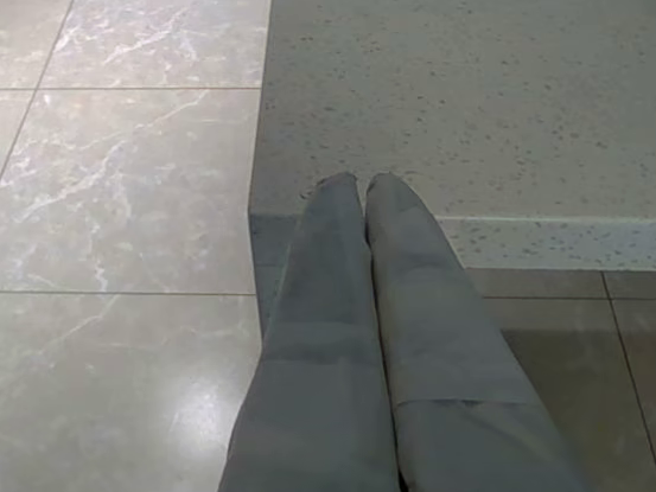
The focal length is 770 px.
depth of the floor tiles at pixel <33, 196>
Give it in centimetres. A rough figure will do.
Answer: 155
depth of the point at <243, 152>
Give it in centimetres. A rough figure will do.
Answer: 163
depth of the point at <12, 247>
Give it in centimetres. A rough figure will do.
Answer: 145
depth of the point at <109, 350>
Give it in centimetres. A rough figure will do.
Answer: 130
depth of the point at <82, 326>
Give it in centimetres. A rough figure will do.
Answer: 133
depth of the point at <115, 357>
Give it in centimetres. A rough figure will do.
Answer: 129
